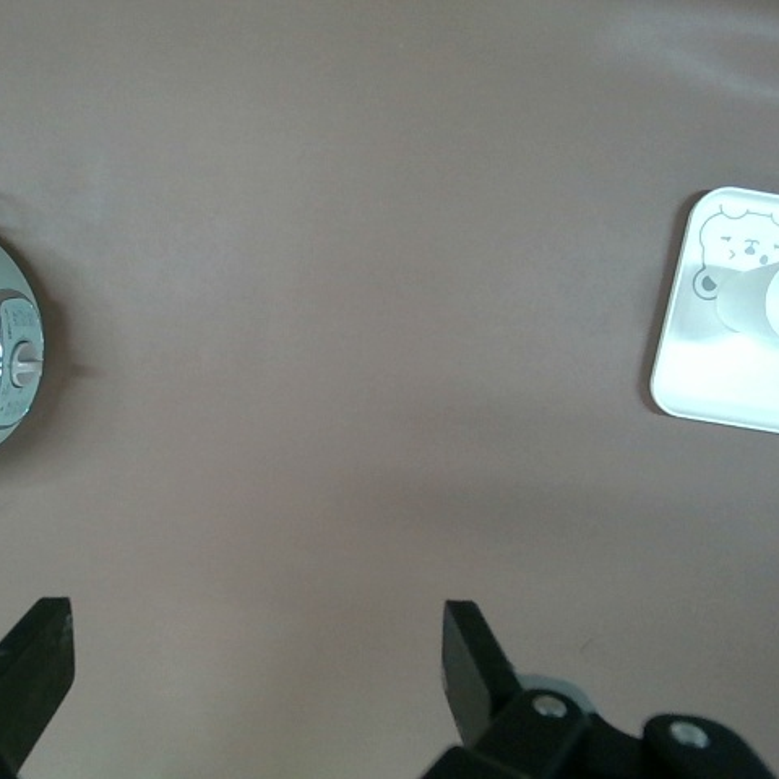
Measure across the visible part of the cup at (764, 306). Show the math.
Actual span: about 6.2 cm
Endpoints: (764, 266), (764, 338)
Span in pixels = 338 - 266 = 72 px
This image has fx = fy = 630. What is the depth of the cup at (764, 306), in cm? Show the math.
Depth = focal length * actual span / span in pixels = 630 * 6.2 / 72 = 54.2 cm
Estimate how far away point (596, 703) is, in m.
0.663
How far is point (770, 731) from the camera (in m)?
0.664
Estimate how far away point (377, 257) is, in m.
0.609
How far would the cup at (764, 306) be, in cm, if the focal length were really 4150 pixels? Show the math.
Depth = focal length * actual span / span in pixels = 4150 * 6.2 / 72 = 357.4 cm
